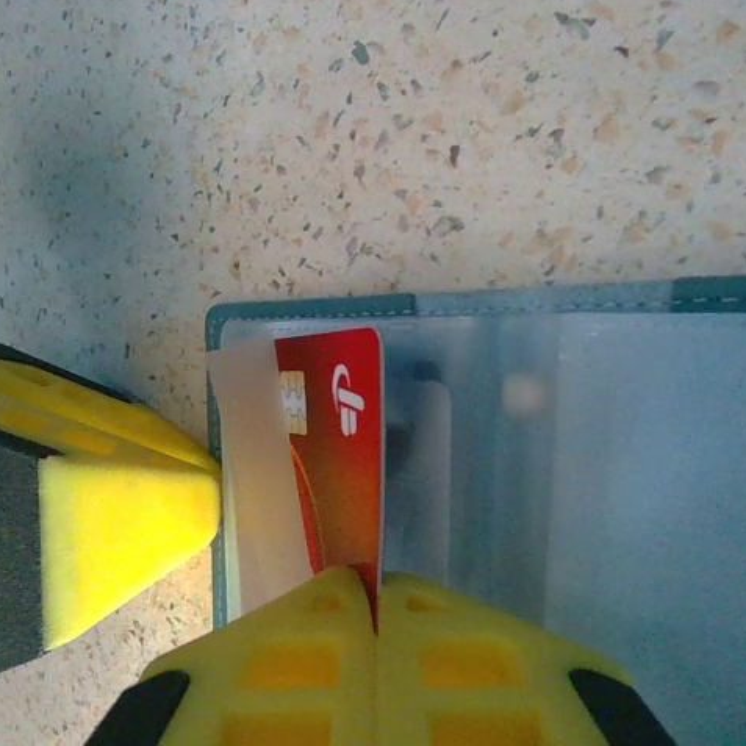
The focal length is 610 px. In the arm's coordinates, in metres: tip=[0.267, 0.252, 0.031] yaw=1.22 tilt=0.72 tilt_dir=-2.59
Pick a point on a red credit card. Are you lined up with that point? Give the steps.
Red credit card: pixel (335, 441)
Where the gripper would land if lowered vertically: (440, 566)
Offset right in the picture ≈ -0.007 m
Offset up in the picture ≈ 0.024 m
Picture right, in the arm's axes = (cos(yaw), sin(yaw)) = (cos(1.22), sin(1.22)) = (0.344, 0.939)
Picture up, in the arm's axes = (-sin(yaw), cos(yaw)) = (-0.939, 0.344)
Move = offset right * picture right + offset up * picture up = -0.007 * (0.344, 0.939) + 0.024 * (-0.939, 0.344) = (-0.025, 0.002) m
Target = tip + move = (0.267, 0.252) + (-0.025, 0.002) = (0.242, 0.254) m
Length of the move = sqrt((-0.025)^2 + 0.002^2) = 0.025 m
Lined up (within 0.02 m)? 0.025 >= 0.02, so no
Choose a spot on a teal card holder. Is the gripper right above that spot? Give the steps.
Teal card holder: pixel (648, 293)
Where the gripper would land if lowered vertically: (440, 566)
Offset right in the picture ≈ 0.034 m
Offset up in the picture ≈ 0.047 m
Picture right, in the arm's axes = (cos(yaw), sin(yaw)) = (cos(1.22), sin(1.22)) = (0.344, 0.939)
Picture up, in the arm's axes = (-sin(yaw), cos(yaw)) = (-0.939, 0.344)
Move = offset right * picture right + offset up * picture up = 0.034 * (0.344, 0.939) + 0.047 * (-0.939, 0.344) = (-0.032, 0.048) m
Target = tip + move = (0.267, 0.252) + (-0.032, 0.048) = (0.235, 0.300) m
Length of the move = sqrt((-0.032)^2 + 0.048^2) = 0.058 m
Lined up (within 0.02 m)? 0.058 >= 0.02, so no
